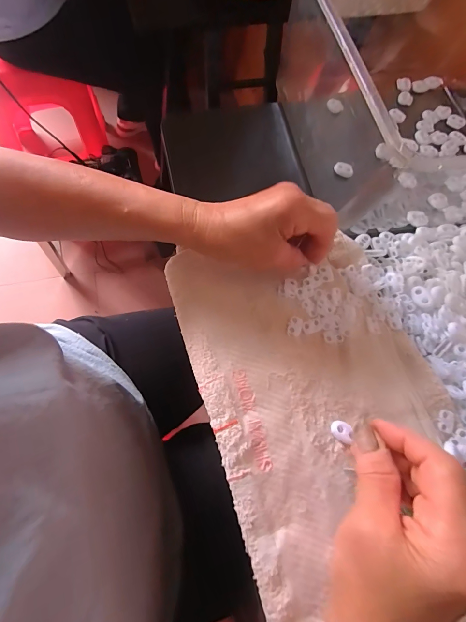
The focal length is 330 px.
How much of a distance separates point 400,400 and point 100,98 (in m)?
1.290

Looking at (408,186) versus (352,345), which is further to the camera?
(408,186)

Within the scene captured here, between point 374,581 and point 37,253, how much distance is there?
110.6 centimetres

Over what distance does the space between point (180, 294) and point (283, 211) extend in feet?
0.424

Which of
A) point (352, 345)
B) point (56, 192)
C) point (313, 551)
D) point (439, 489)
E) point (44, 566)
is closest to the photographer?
point (44, 566)

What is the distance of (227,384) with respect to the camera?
0.974 ft

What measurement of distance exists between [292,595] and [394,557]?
102 millimetres

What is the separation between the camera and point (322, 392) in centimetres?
31.9

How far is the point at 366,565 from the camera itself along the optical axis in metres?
0.214

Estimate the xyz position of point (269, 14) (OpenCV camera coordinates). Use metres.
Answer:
(0.059, -0.515, 0.510)

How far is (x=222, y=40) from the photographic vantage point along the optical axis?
22.09 inches

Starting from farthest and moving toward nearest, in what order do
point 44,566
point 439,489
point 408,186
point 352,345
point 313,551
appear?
point 408,186 > point 352,345 > point 313,551 > point 439,489 > point 44,566

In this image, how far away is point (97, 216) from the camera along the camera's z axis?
0.881 feet

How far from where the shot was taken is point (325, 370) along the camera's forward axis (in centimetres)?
32.5

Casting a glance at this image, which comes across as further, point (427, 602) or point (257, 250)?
point (257, 250)

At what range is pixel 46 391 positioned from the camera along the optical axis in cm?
22.0

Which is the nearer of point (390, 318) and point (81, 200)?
point (81, 200)

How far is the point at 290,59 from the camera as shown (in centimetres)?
41.1

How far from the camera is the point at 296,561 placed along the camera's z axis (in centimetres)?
27.7

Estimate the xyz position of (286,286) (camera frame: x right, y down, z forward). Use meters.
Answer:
(0.048, -0.030, 0.334)

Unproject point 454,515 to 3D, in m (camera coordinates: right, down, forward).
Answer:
(0.111, 0.102, 0.208)

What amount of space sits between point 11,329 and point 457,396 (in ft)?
1.253
